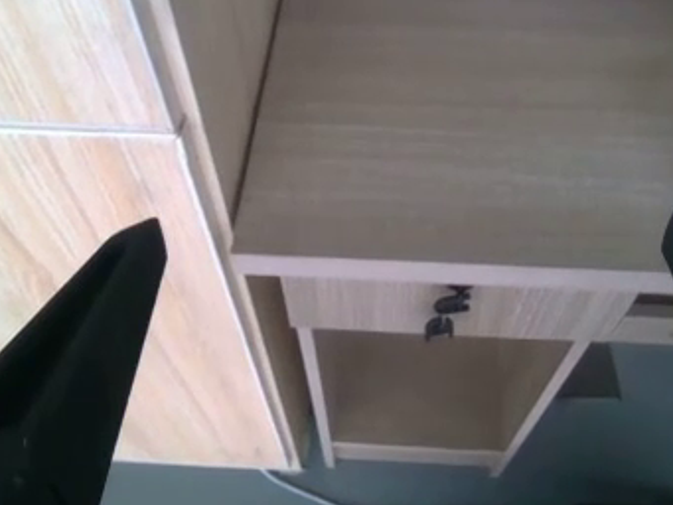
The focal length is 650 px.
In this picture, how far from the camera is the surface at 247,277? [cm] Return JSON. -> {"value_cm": 54.3}
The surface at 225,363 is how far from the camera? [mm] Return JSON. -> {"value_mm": 678}
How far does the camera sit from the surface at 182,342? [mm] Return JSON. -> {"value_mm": 638}
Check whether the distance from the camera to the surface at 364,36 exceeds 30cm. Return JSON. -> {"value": true}
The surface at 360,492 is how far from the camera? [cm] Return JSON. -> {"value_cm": 106.4}
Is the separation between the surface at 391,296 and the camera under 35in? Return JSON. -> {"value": true}
